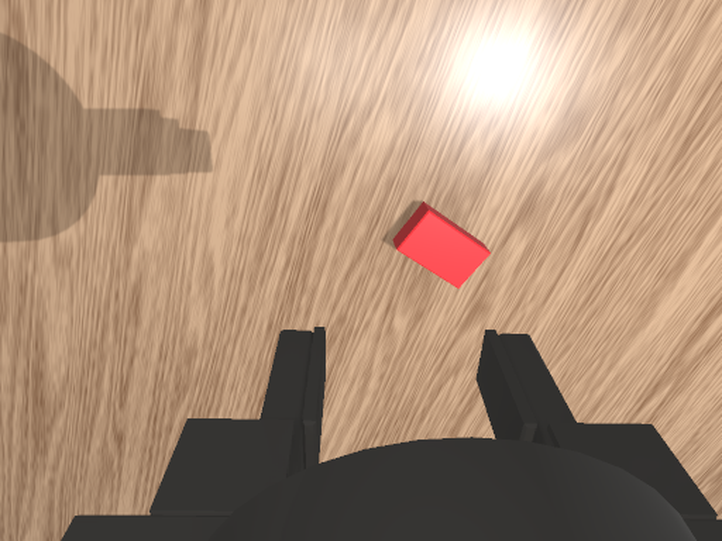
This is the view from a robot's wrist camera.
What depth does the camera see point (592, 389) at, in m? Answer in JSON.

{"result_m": 0.325}

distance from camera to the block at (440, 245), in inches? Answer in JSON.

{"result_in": 9.6}

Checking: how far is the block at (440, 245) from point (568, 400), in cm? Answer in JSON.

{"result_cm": 16.8}

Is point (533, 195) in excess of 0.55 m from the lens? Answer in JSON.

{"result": false}

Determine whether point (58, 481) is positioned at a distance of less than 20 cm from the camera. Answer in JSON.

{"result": false}

